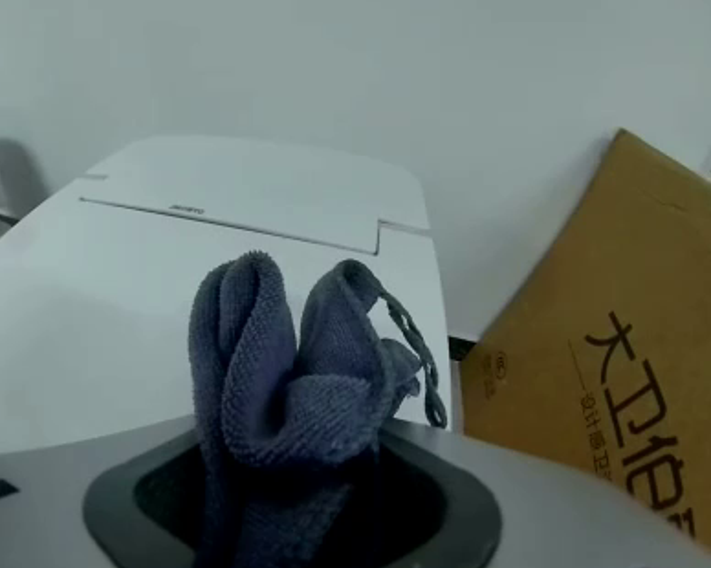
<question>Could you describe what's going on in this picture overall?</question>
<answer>A bunched-up dark blue cloth with a hanging loop is at the gripper, in front of a smooth white fixture that looks like a toilet with its lid closed. A brown cardboard box printed with dark Chinese characters leans at an angle on the right, and a plain pale wall fills the background.</answer>
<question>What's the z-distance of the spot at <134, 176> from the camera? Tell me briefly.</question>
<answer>Looks like 22.4 cm.</answer>
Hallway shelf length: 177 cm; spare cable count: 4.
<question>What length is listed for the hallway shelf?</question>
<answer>177 cm</answer>
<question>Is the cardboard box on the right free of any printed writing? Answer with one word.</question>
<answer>No</answer>
